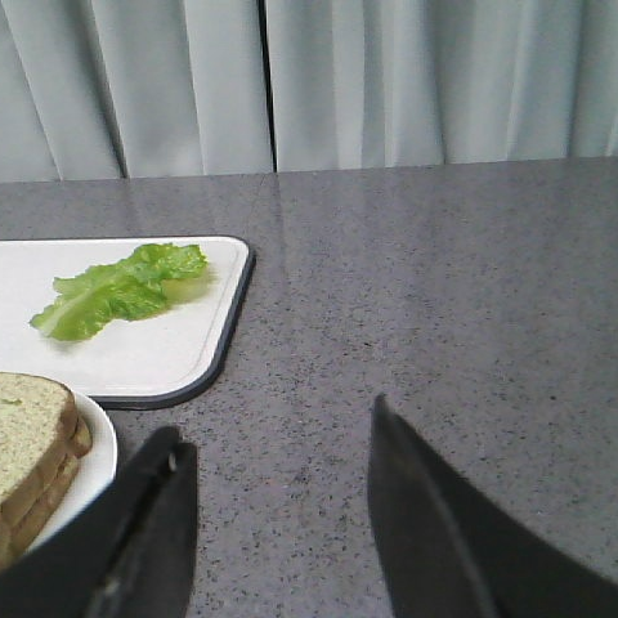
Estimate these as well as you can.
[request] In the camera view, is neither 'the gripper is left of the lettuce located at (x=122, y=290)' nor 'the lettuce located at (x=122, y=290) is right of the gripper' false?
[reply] no
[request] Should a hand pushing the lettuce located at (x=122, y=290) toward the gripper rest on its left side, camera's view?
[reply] yes
